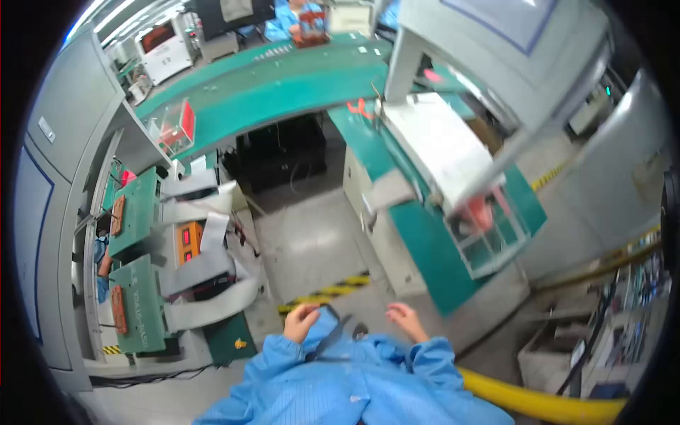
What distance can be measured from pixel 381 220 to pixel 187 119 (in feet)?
3.522

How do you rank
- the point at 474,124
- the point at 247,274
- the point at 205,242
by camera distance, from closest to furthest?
1. the point at 205,242
2. the point at 247,274
3. the point at 474,124

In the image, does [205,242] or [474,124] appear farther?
[474,124]

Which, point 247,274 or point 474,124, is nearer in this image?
point 247,274

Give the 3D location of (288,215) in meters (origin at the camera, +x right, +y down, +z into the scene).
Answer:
(-0.434, -0.040, 1.524)

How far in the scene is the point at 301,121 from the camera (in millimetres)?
1400

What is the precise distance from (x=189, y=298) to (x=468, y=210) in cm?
97.4

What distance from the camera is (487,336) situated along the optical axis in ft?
3.606

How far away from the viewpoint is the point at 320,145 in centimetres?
148.5

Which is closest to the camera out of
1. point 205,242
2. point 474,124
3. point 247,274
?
point 205,242

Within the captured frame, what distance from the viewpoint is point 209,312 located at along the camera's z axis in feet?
1.803

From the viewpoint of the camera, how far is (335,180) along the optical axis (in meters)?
1.678

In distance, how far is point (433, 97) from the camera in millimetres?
969

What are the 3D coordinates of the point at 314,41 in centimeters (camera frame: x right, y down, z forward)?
(-24.6, -130.2, 115.6)

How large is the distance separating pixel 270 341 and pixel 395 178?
0.686 m

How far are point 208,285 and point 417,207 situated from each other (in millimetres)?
788

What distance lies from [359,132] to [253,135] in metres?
0.868

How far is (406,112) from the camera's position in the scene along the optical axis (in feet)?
2.885

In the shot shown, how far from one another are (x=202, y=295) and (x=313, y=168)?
3.822ft

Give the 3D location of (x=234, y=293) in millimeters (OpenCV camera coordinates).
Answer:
(-385, 247, 633)

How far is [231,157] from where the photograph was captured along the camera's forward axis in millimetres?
1450

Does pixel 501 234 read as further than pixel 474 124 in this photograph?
No

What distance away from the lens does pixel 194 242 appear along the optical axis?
0.616 m
